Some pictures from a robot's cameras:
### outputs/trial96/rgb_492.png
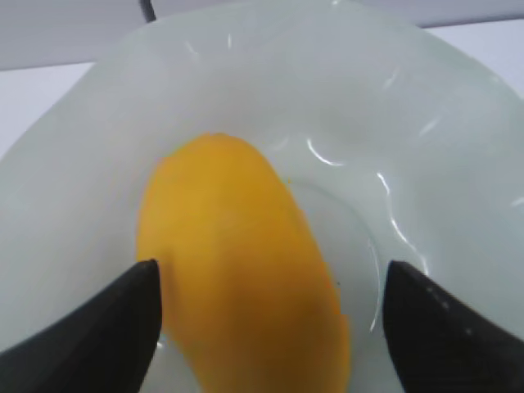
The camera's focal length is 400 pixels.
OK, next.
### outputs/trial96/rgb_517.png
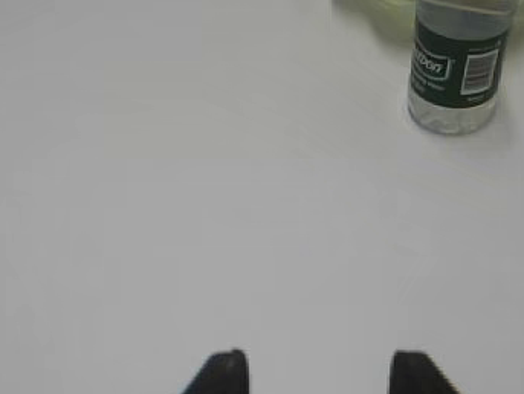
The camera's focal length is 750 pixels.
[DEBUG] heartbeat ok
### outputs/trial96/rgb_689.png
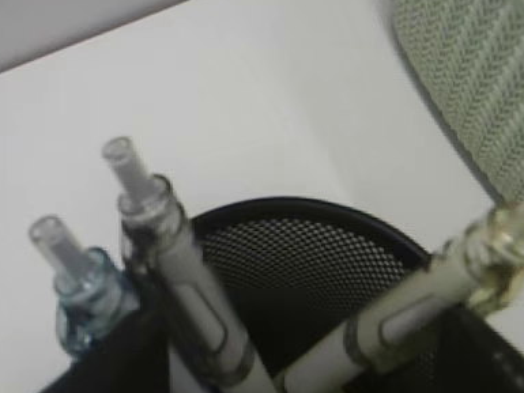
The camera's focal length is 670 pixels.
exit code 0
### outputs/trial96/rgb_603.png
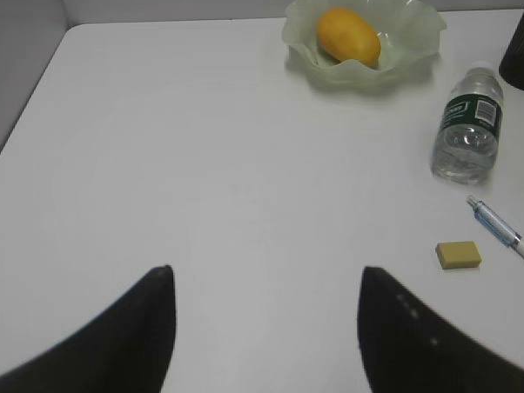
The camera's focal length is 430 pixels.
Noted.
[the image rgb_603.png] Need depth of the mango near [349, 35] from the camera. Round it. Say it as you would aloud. Fifty-five centimetres
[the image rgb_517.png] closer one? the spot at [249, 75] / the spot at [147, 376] The spot at [147, 376]
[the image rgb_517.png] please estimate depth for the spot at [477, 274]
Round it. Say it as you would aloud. Forty-one centimetres
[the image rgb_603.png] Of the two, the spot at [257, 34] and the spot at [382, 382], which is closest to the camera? The spot at [382, 382]
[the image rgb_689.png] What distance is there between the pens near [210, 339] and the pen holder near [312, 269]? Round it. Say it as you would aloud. Three centimetres
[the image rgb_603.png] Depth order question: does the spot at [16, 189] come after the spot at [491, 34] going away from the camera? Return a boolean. False
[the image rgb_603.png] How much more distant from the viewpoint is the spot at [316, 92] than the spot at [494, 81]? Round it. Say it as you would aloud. Eight centimetres
